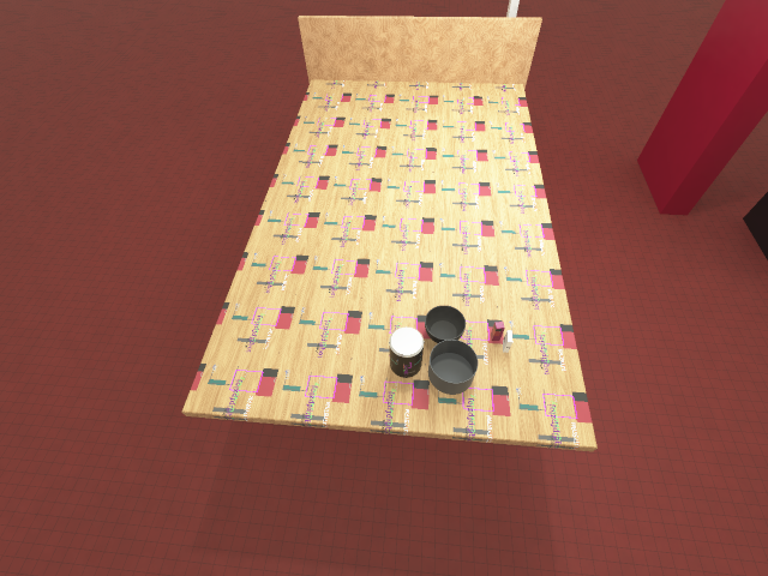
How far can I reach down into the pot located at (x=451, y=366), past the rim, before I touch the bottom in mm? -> 61 millimetres
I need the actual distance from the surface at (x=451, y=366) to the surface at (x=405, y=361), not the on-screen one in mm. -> 141 millimetres
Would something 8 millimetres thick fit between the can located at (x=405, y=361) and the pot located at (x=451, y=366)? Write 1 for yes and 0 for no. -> 1
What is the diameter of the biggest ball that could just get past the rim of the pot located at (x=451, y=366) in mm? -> 102 millimetres
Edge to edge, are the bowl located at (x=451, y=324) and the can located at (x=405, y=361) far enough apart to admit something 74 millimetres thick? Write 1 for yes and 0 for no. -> 0
